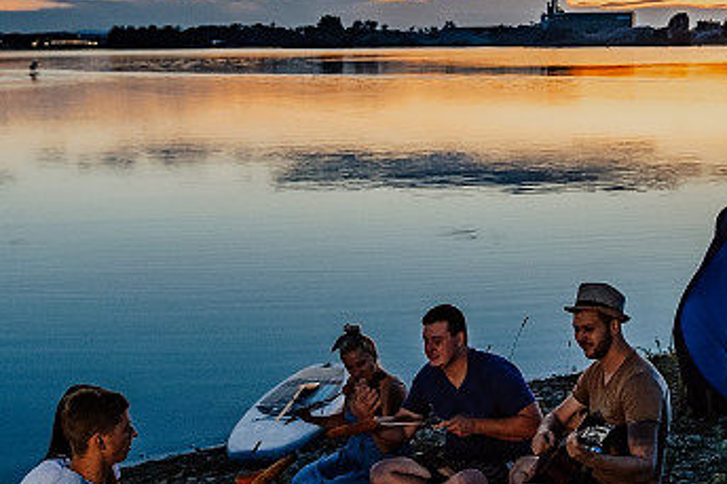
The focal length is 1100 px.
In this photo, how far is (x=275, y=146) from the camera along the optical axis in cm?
3910

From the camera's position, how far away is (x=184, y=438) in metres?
12.3

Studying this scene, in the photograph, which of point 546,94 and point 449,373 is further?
point 546,94

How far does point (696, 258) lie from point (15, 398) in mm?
11845

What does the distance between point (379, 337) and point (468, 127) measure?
30.5 m

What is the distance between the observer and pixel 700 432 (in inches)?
372

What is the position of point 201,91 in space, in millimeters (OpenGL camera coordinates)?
(-10296, 9666, -73312)

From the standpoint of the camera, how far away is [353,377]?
339 inches

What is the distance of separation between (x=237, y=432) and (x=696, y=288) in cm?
462

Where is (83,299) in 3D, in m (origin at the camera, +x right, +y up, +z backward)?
(-4.49, -0.94, -18.44)

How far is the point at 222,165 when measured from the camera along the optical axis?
33712 millimetres

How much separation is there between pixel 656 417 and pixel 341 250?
1471cm

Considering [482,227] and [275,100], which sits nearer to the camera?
[482,227]

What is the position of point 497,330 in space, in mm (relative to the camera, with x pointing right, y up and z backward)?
(1931, -1275, -15659)

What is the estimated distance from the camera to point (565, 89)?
234ft

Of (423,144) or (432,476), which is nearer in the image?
(432,476)

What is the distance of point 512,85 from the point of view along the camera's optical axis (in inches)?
3007

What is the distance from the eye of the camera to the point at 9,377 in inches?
575

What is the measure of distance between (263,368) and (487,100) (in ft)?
159

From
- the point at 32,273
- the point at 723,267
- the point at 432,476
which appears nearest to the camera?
the point at 432,476

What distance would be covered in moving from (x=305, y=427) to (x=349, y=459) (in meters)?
2.10

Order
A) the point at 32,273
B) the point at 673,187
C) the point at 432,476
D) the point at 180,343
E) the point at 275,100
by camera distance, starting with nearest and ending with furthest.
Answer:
the point at 432,476 < the point at 180,343 < the point at 32,273 < the point at 673,187 < the point at 275,100

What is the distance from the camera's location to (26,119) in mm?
51268
